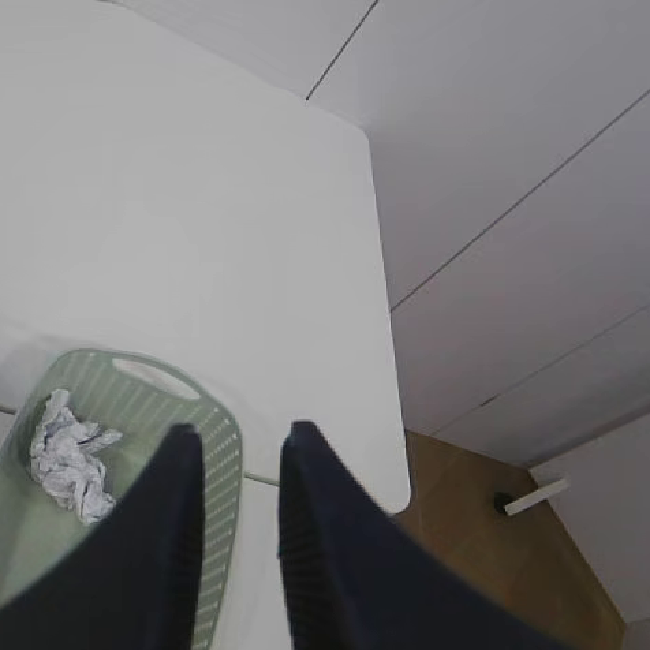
Input: Tell me whether the jaws would still fall short of the basket located at (217, 452) once pushed 42 centimetres along their axis. True or false?
Output: False
Input: What's the sideways correction so the jaws line up with the basket located at (217, 452)?
Output: Left 1.1 centimetres
Input: Teleop check: in the wrist view, should I jog up or down to line up with the basket located at (217, 452), and how far?
Output: Down 22.9 centimetres
